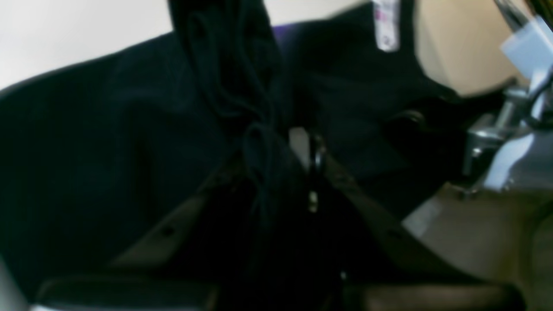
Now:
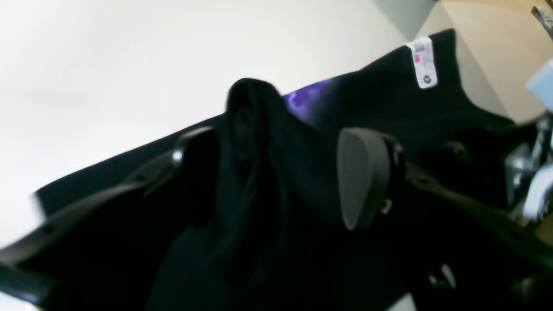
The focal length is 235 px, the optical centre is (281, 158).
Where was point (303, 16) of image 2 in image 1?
out of view
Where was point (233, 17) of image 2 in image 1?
out of view
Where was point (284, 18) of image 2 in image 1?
out of view
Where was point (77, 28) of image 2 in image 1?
out of view
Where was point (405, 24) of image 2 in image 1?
out of view
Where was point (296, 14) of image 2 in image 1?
out of view
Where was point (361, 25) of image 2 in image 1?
out of view
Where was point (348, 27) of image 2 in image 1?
out of view
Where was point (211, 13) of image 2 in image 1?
out of view
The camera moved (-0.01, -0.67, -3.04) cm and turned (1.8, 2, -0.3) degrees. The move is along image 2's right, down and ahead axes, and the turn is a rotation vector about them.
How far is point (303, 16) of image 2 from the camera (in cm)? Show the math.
Same point in image 1: out of view, so can't triangulate
Estimated depth ≈ 28.8 cm
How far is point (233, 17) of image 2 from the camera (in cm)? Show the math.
Same point in image 1: out of view, so can't triangulate
Estimated depth ≈ 26.7 cm
